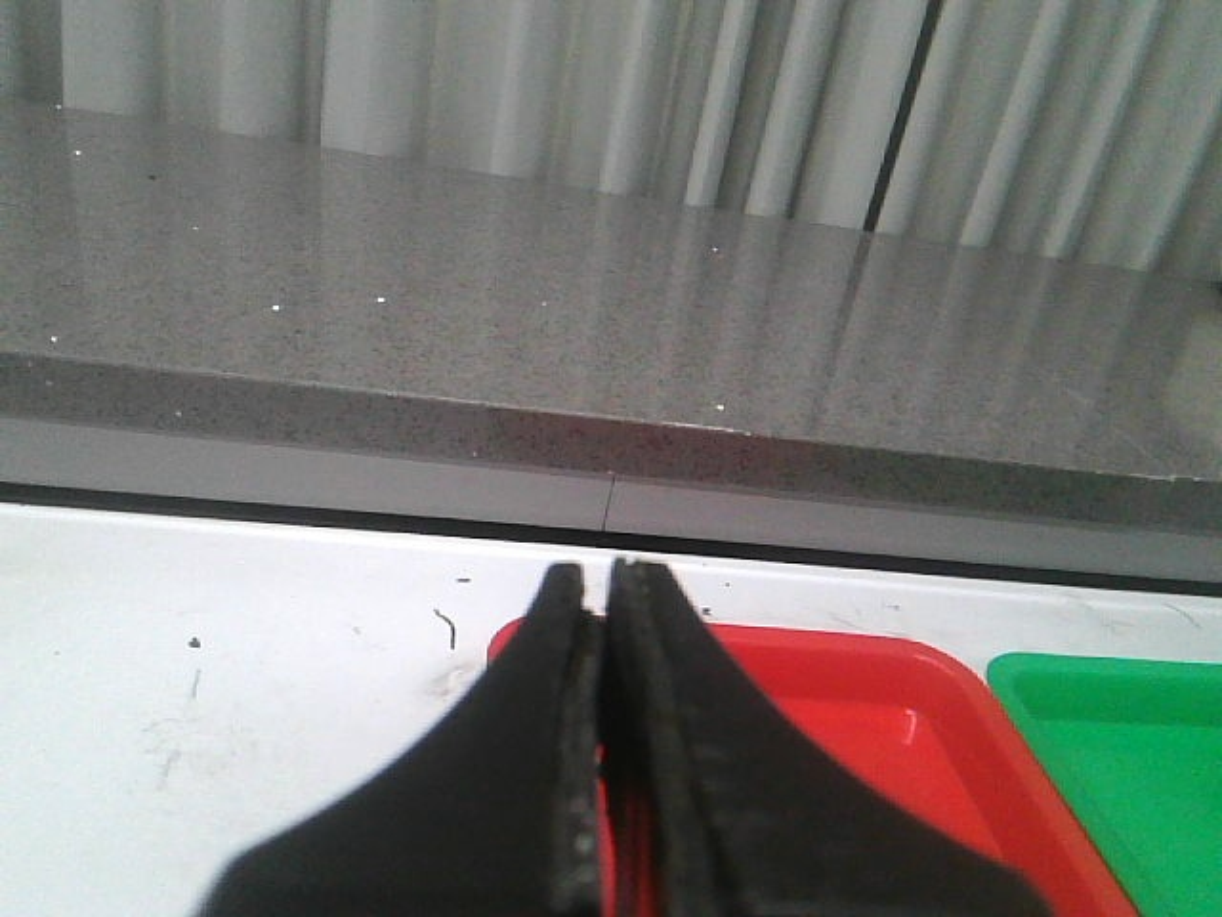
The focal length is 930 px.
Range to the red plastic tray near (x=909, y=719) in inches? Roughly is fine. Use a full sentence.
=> The picture puts the red plastic tray near (x=909, y=719) at a depth of 20 inches.
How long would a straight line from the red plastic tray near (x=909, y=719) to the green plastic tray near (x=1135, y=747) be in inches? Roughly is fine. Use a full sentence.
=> The green plastic tray near (x=1135, y=747) lies at a distance from the red plastic tray near (x=909, y=719) of about 5 inches.
